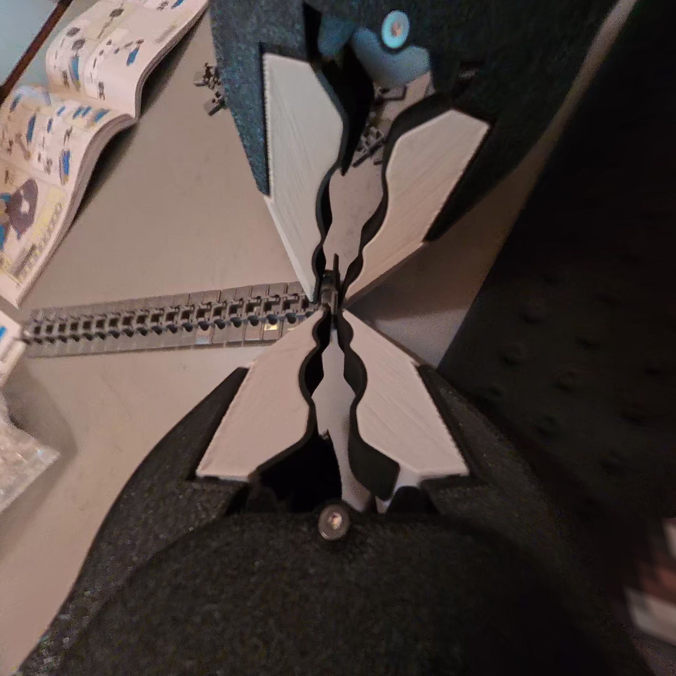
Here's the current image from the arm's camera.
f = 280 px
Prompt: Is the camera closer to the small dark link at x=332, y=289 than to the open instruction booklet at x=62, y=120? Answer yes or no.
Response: Yes

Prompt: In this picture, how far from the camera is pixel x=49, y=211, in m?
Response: 0.24

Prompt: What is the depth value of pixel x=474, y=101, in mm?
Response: 76

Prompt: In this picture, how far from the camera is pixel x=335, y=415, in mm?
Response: 162

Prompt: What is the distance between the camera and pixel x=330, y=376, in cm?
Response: 17

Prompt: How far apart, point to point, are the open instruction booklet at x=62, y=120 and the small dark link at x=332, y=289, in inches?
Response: 11

